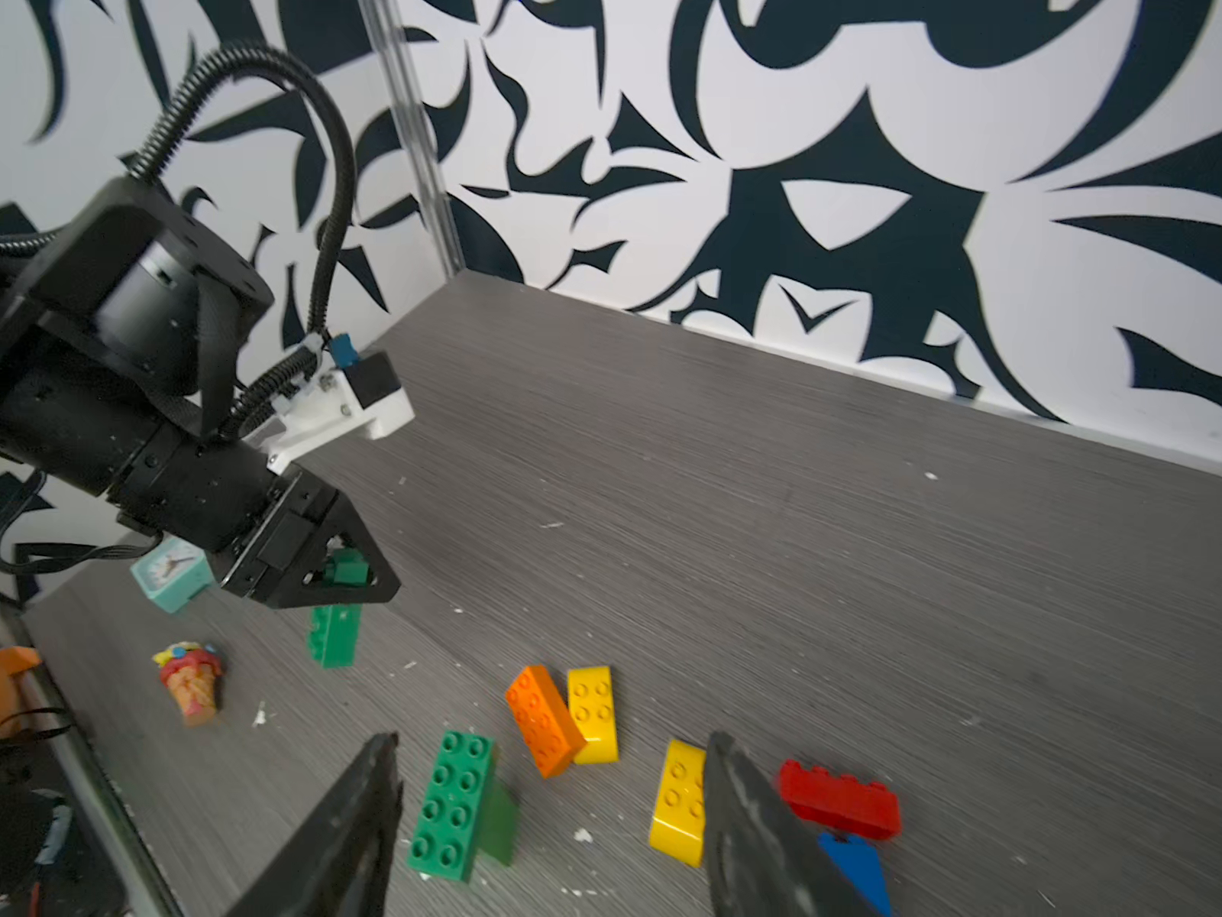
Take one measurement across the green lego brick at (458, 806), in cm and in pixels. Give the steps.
True span ≈ 3.1 cm
Opposite edges: (426, 798), (481, 812)
Span in pixels = sqrt((481 - 426)^2 + (812 - 798)^2) = 57 px
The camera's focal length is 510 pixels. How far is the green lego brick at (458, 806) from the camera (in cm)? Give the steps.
Distance from the camera = focal length * true span / span in pixels = 510 * 3.1 / 57 = 27.7 cm
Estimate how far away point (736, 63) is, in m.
0.506
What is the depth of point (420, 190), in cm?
81.5
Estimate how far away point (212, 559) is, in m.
0.272
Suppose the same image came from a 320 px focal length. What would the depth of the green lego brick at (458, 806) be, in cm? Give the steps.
Distance from the camera = focal length * true span / span in pixels = 320 * 3.1 / 57 = 17.4 cm
